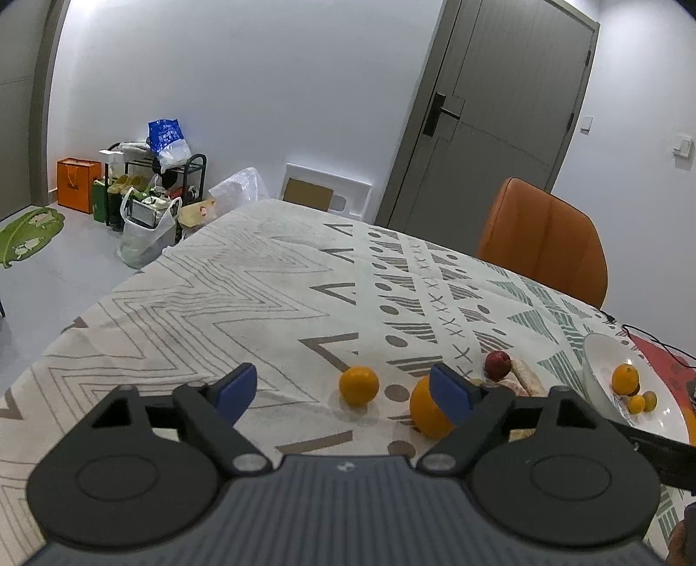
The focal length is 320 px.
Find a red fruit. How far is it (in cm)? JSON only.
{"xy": [496, 366], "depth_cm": 25.5}
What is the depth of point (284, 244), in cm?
36.6
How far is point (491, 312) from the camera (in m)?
0.359
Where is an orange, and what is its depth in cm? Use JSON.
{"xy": [359, 384], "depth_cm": 19.7}
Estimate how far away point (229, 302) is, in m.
0.248
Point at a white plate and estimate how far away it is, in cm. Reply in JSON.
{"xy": [605, 352], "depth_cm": 31.1}
